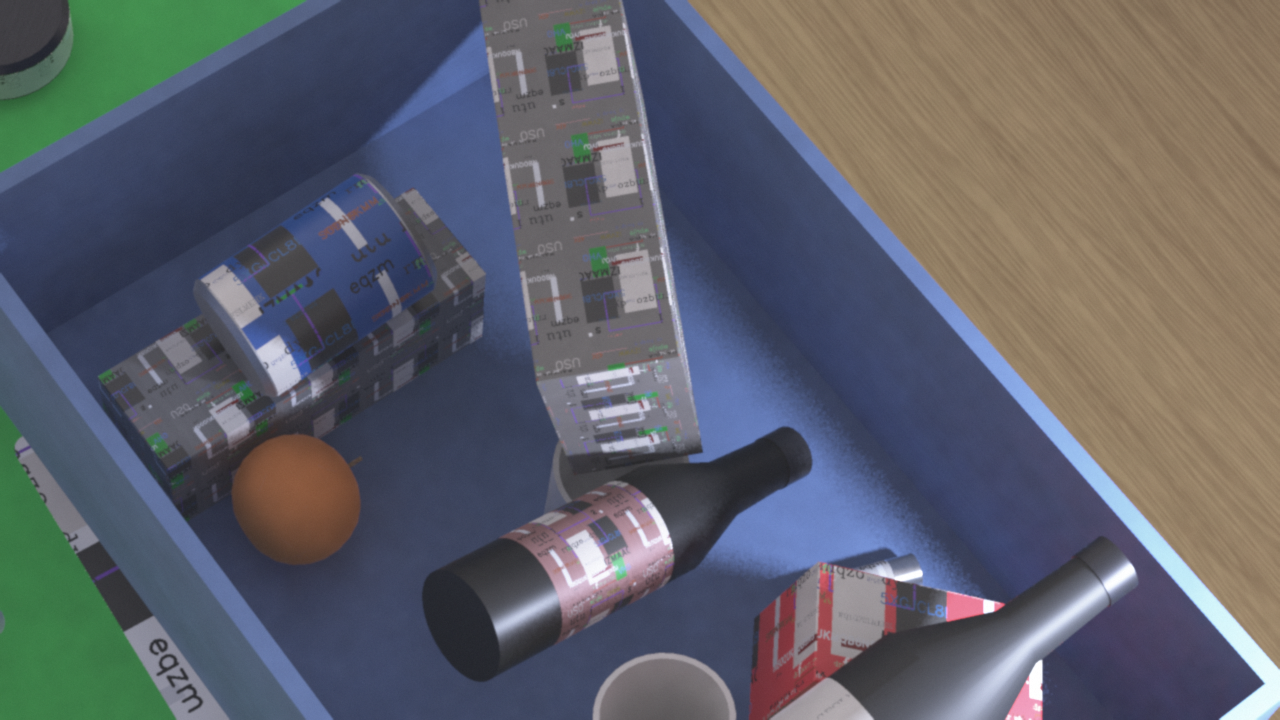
the box at 590,232 camera range (meters): 1.35
depth of the spot at 550,192 (meters): 1.36
camera proximity the bottle at 597,554 vs the spot at 915,248: bottle at 597,554
camera range gap the spot at 969,247 over the spot at 689,508 (meters): 1.09
the can at 316,284 distance to camera (meters): 1.44
